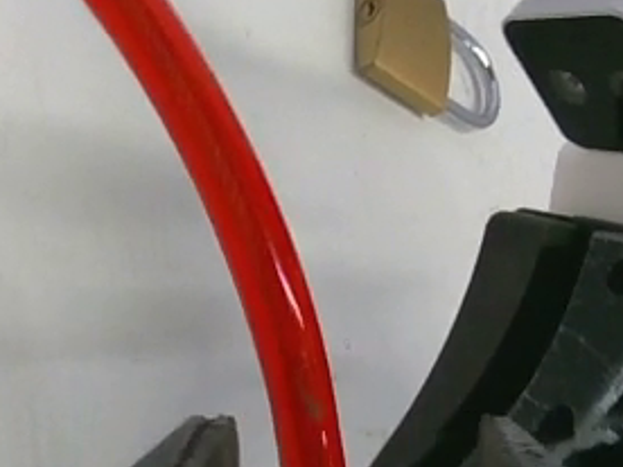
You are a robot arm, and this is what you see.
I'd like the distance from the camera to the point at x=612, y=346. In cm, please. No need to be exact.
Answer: About 17 cm.
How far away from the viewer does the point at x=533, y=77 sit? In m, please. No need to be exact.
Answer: About 0.21 m.
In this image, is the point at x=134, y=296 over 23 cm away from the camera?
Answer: Yes.
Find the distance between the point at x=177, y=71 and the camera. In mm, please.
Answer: About 133 mm.
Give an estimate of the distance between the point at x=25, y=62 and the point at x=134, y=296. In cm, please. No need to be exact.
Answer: About 8 cm.
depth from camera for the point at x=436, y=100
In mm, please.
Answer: About 426 mm.
